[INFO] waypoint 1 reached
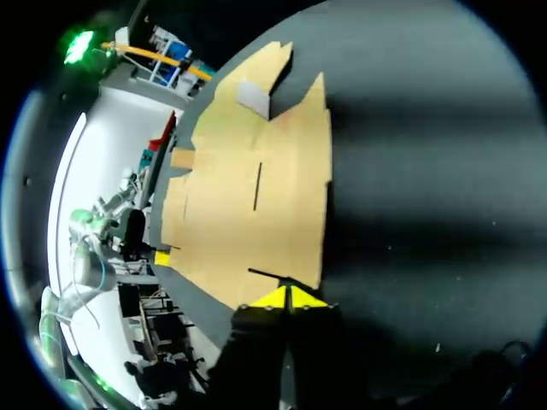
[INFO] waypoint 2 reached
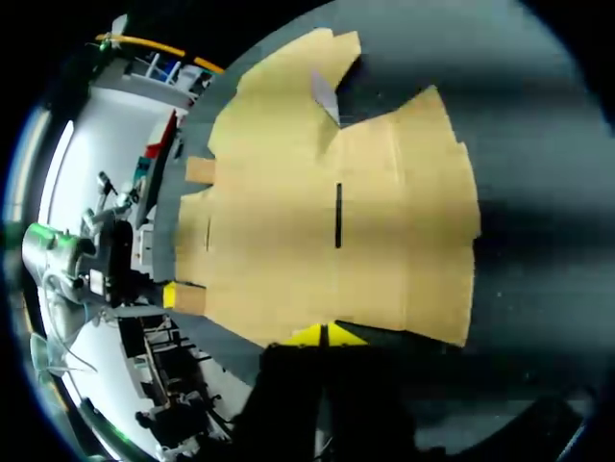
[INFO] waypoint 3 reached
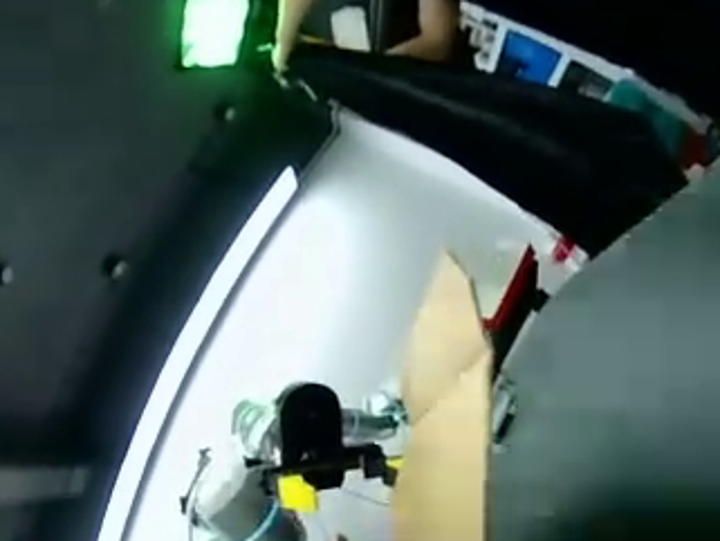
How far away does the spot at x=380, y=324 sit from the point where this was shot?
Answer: approx. 130.0 inches
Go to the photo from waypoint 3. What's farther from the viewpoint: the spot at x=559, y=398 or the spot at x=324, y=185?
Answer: the spot at x=324, y=185
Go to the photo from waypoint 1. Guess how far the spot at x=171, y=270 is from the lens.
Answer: approx. 11.7 inches
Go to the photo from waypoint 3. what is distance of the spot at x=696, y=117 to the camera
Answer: approx. 84.0 inches
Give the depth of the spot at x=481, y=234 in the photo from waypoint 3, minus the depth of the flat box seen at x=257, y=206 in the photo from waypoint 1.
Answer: 133.2 inches
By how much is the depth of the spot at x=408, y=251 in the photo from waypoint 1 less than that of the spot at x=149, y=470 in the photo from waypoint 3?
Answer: 117.8 inches
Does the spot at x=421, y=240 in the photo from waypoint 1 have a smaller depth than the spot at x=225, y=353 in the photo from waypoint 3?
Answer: yes
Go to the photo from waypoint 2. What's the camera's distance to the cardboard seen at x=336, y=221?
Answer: approx. 5.2 inches
